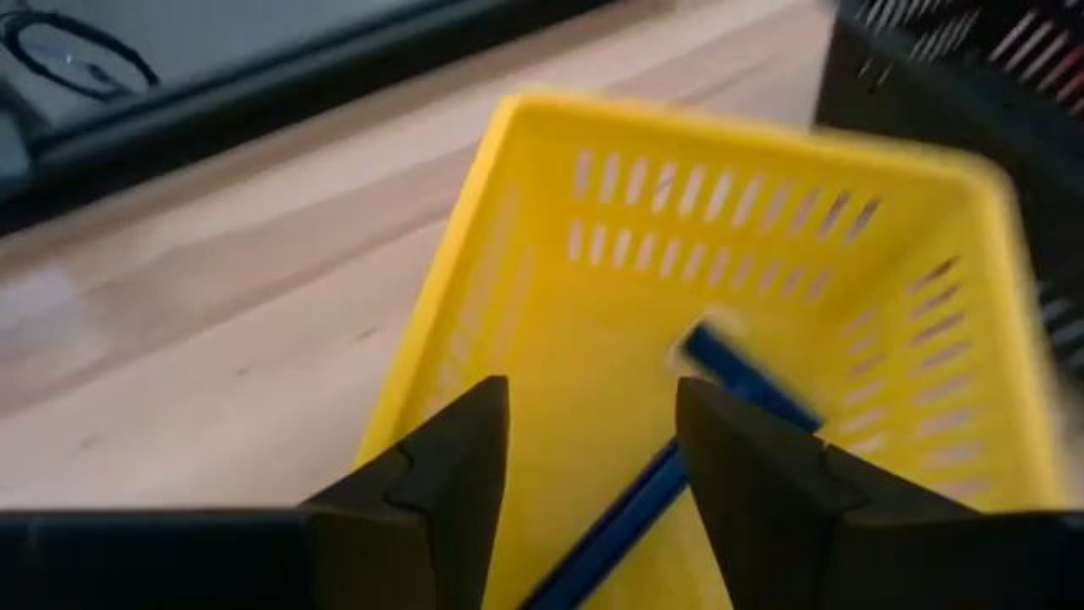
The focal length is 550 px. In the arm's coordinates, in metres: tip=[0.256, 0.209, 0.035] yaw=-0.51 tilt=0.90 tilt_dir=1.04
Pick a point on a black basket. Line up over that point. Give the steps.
Black basket: at (917, 60)
Where the gripper would land: (582, 465)
Error right in the image ≈ 0.090 m
Error up in the image ≈ 0.093 m
Image right, in the arm's axes = (cos(yaw), sin(yaw)) = (cos(-0.51), sin(-0.51)) = (0.873, -0.488)
Image up, in the arm's axes = (-sin(yaw), cos(yaw)) = (0.488, 0.873)
Move = error right × image right + error up × image up = 0.090 × (0.873, -0.488) + 0.093 × (0.488, 0.873) = (0.124, 0.037) m
Target = tip + move = (0.256, 0.209) + (0.124, 0.037) = (0.380, 0.246) m
Length of the move = √(0.124² + 0.037²) = 0.129 m
Lined up to begin with (within 0.02 m)? 0.129 ≥ 0.02, so no
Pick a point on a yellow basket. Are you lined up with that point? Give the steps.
Yellow basket: at (646, 217)
Where the gripper would land: (582, 465)
Error right in the image ≈ 0.016 m
Error up in the image ≈ 0.057 m
Image right, in the arm's axes = (cos(yaw), sin(yaw)) = (cos(-0.51), sin(-0.51)) = (0.873, -0.488)
Image up, in the arm's axes = (-sin(yaw), cos(yaw)) = (0.488, 0.873)
Move = error right × image right + error up × image up = 0.016 × (0.873, -0.488) + 0.057 × (0.488, 0.873) = (0.042, 0.042) m
Target = tip + move = (0.256, 0.209) + (0.042, 0.042) = (0.298, 0.251) m
Length of the move = √(0.042² + 0.042²) = 0.059 m
Lined up (within 0.02 m)? 0.059 ≥ 0.02, so no
